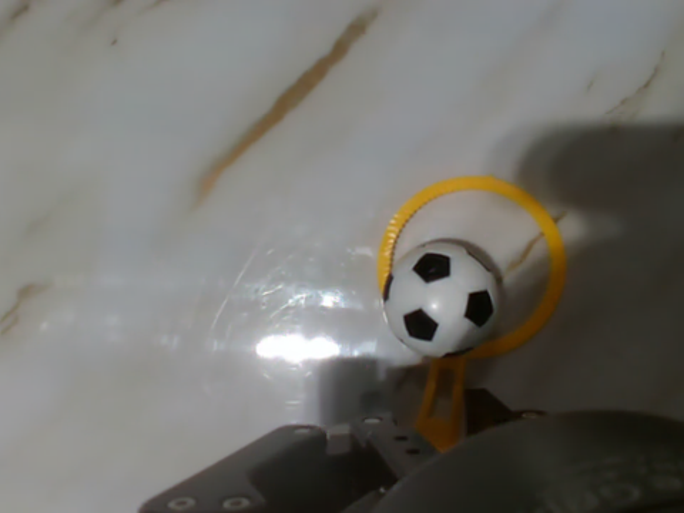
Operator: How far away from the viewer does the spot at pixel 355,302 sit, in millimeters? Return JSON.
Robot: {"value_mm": 221}
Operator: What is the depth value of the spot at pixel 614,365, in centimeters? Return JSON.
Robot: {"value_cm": 21.3}
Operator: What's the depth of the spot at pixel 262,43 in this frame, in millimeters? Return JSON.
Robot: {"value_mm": 226}
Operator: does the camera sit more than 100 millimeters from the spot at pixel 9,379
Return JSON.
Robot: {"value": true}
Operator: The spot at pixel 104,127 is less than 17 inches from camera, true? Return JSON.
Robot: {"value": true}
